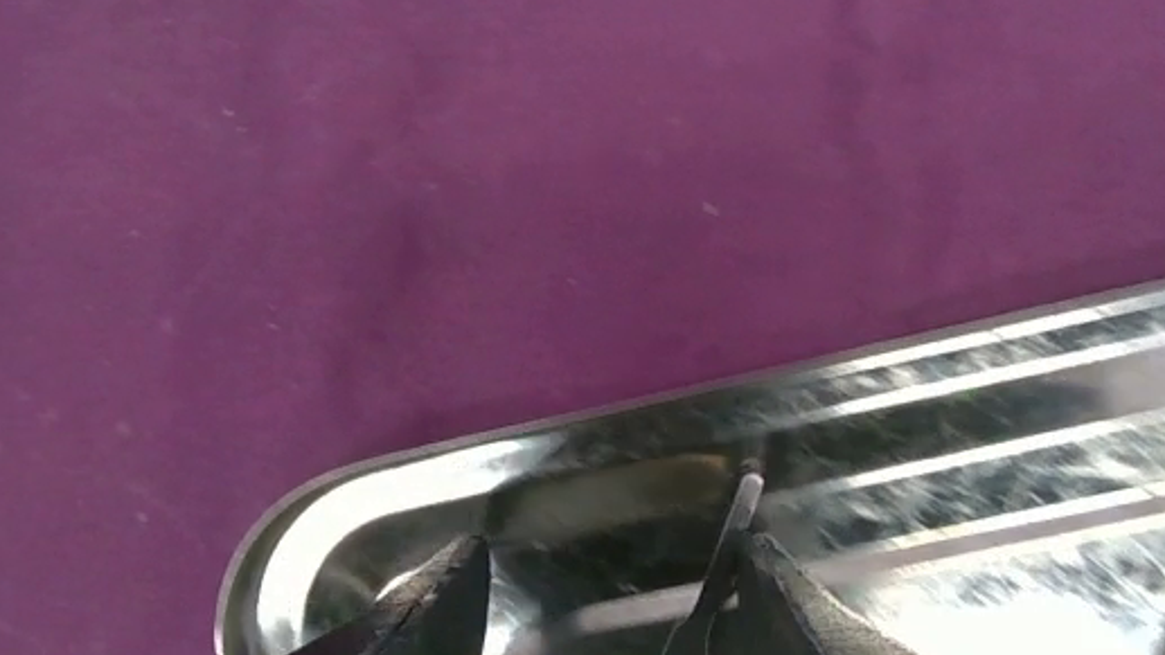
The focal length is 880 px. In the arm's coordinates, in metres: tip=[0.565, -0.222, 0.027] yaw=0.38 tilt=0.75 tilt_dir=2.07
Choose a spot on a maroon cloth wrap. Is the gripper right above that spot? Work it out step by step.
Maroon cloth wrap: pixel (336, 158)
Going straight down, the gripper lands at: (619, 541)
Offset right in the picture ≈ -0.048 m
Offset up in the picture ≈ 0.066 m
Picture right, in the arm's axes = (cos(yaw), sin(yaw)) = (cos(0.38), sin(0.38)) = (0.929, 0.371)
Picture up, in the arm's axes = (-sin(yaw), cos(yaw)) = (-0.371, 0.929)
Move = offset right × picture right + offset up × picture up = -0.048 × (0.929, 0.371) + 0.066 × (-0.371, 0.929) = (-0.069, 0.044) m
New position = tip + move = (0.565, -0.222) + (-0.069, 0.044) = (0.496, -0.178) m
Distance to move = √((-0.069)² + 0.044²) = 0.082 m
Lined up (within 0.02 m)? 0.082 ≥ 0.02, so no
